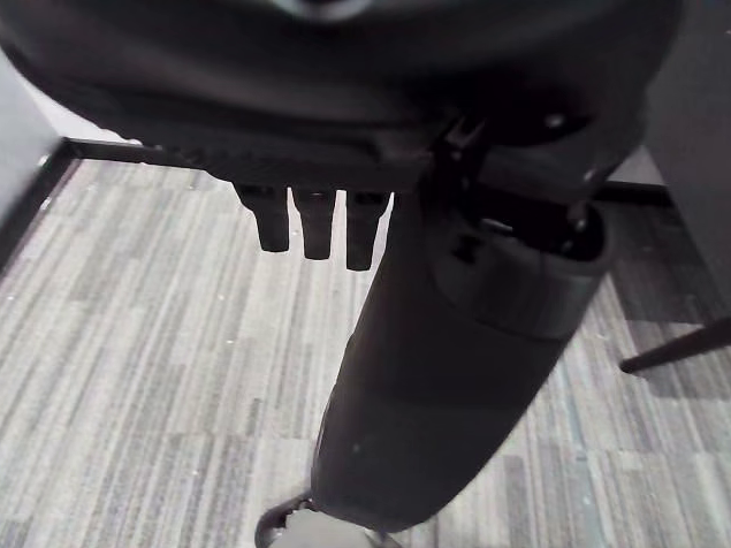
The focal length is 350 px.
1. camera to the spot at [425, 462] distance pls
Depth: 107mm.
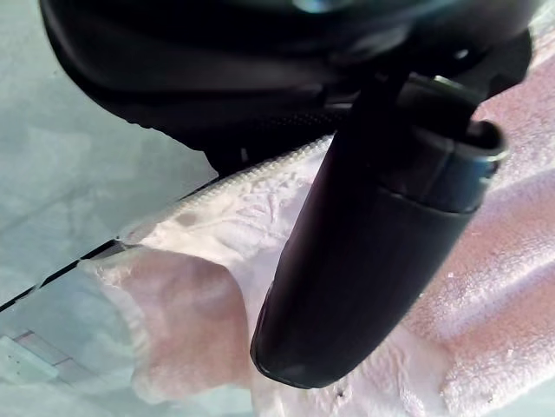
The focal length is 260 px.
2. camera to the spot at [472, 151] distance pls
Depth: 40mm.
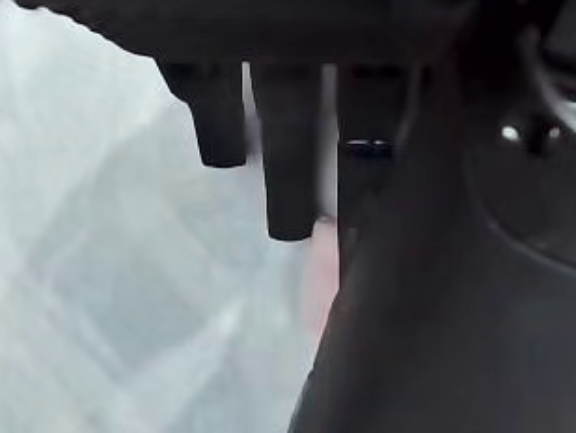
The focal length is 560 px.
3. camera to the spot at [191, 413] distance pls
Depth: 320mm.
